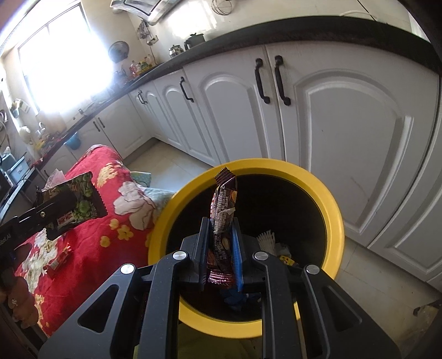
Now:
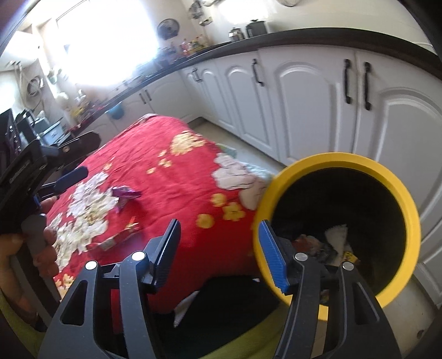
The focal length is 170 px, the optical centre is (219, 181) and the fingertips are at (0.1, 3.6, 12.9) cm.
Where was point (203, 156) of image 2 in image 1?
[112, 187]
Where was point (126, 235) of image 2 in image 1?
[63, 257]
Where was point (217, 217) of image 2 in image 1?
[113, 238]
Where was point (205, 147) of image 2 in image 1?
[116, 178]
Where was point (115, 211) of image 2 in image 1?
[61, 239]
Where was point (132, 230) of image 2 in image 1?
[66, 252]
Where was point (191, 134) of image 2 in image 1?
[111, 166]
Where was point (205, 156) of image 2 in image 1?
[113, 186]
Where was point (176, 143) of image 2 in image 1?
[99, 176]
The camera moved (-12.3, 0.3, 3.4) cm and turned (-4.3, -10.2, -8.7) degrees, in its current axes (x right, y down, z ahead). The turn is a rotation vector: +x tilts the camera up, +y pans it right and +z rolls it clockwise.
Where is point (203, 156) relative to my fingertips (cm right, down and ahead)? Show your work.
In image 1: (112, 187)
Lens distortion: too large to triangulate
Depth by eye ≈ 27.0 cm
Right of the camera = (x - centre x) · depth / focal length = (203 - 219) · 27.0 / 170 = -2.5 cm
Down from the camera = (y - centre y) · depth / focal length = (156 - 181) · 27.0 / 170 = -4.0 cm
From the fingertips = (right, down, depth) - fingertips = (-2.5, -4.0, 27.0) - (0.1, 3.6, 12.9) = (-2.6, -7.6, 14.1) cm
Would the fingertips close on that exact spot? no
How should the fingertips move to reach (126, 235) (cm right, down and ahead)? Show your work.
In image 1: (63, 257)
Lens distortion: too large to triangulate
Depth by eye ≈ 19.3 cm
Right of the camera ≈ -12.4 cm
Down from the camera ≈ 7.3 cm
From the fingertips = (right, down, depth) - fingertips = (-12.4, 7.3, 19.3) - (0.1, 3.6, 12.9) = (-12.5, 3.7, 6.4) cm
Would the fingertips close on that exact spot? no
